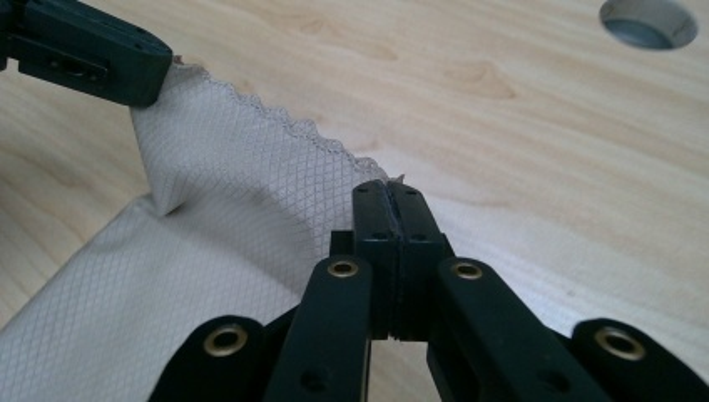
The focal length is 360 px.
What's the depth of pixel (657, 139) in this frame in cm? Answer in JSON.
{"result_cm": 17.0}

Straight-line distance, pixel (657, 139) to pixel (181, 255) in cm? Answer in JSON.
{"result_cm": 22.7}

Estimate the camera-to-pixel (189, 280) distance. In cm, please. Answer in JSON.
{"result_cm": 15.6}

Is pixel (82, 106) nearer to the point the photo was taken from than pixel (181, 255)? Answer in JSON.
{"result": false}

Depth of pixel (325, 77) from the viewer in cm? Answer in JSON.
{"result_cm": 20.3}

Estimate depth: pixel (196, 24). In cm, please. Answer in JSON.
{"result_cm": 23.3}

